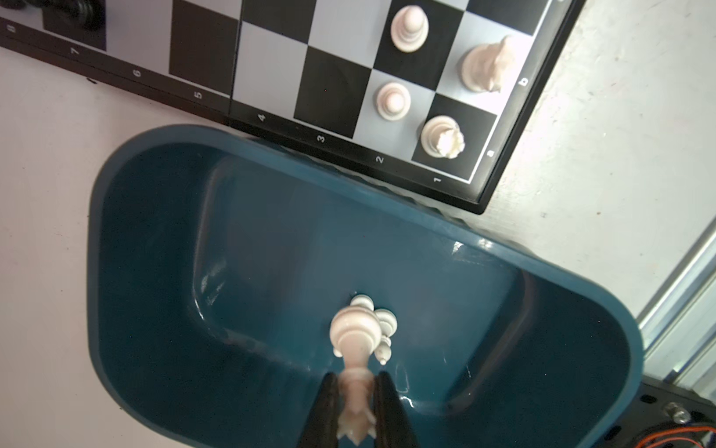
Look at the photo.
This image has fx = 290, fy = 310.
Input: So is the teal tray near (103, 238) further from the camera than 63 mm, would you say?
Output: yes
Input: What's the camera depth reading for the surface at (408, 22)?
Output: 124 mm
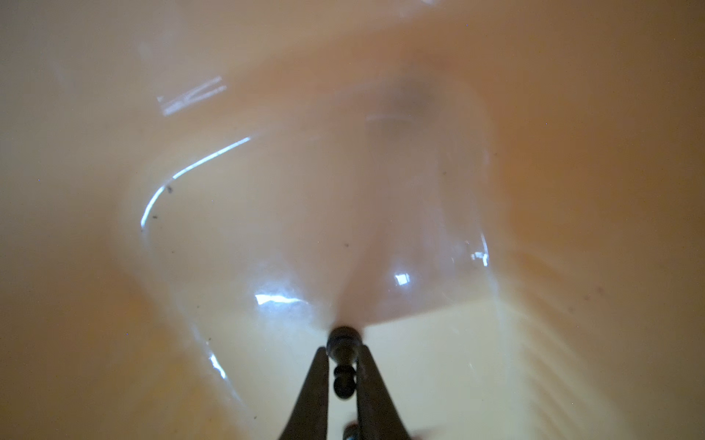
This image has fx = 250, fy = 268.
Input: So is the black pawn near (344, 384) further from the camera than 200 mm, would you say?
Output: no
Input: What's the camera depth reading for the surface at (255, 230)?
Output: 96 mm
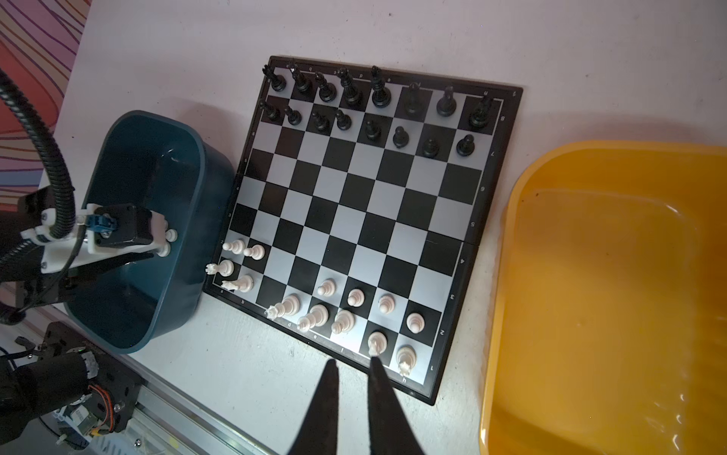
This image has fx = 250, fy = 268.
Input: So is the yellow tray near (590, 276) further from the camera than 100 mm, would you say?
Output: yes
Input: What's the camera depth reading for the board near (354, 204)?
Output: 267 mm
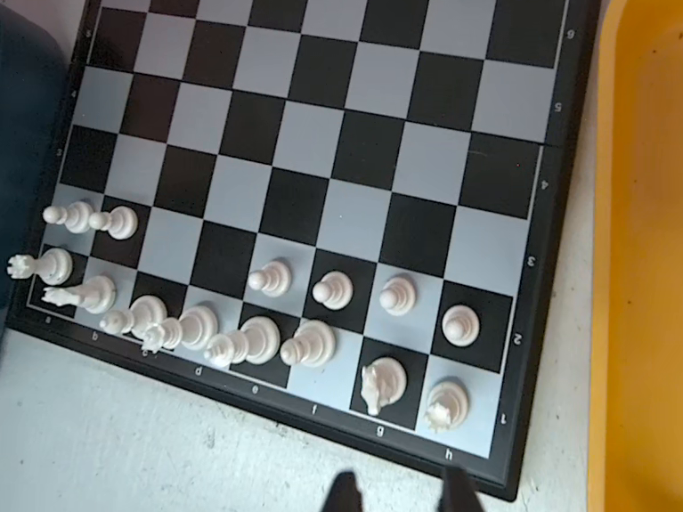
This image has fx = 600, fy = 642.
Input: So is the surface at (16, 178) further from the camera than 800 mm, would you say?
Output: no
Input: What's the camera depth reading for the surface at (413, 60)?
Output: 277 mm
